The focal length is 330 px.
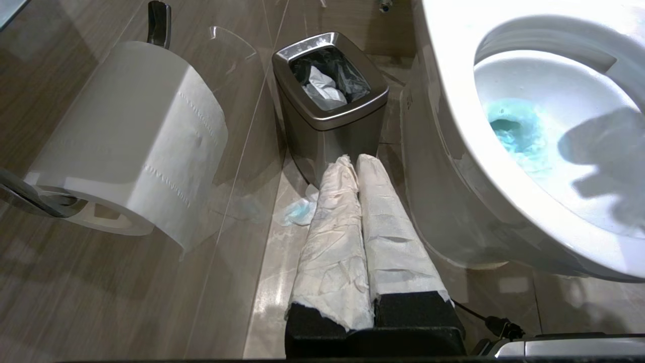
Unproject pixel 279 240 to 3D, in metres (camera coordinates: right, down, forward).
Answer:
(-0.111, 0.131, 0.810)

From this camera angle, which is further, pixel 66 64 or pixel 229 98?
pixel 229 98

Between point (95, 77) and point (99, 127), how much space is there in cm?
4.4

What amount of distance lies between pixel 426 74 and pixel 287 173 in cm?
49.0

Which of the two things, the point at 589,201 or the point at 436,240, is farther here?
the point at 436,240

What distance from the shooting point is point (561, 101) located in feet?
1.977

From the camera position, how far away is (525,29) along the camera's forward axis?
21.59 inches

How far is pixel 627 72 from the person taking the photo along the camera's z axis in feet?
1.728

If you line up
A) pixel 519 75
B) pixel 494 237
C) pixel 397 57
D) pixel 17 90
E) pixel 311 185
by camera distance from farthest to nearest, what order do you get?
pixel 397 57 > pixel 311 185 > pixel 519 75 > pixel 494 237 > pixel 17 90

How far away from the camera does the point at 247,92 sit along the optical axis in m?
0.584

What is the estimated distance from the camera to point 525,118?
0.646 m

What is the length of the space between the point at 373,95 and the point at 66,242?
20.66 inches

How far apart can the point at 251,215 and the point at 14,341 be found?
0.454m

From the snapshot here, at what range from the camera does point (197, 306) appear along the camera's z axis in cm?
47.6

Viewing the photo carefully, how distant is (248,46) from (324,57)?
0.218 m

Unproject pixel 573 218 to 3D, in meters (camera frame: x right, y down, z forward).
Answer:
(0.277, 0.034, 0.361)

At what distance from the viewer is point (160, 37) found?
218 millimetres

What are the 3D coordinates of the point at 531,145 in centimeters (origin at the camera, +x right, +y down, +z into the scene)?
(40.1, -8.1, 63.0)

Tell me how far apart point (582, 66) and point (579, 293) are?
0.476 m

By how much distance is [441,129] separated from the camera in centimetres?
46.2

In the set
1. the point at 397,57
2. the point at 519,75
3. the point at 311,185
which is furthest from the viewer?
the point at 397,57

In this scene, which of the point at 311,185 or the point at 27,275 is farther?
the point at 311,185

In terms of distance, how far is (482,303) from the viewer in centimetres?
70.9
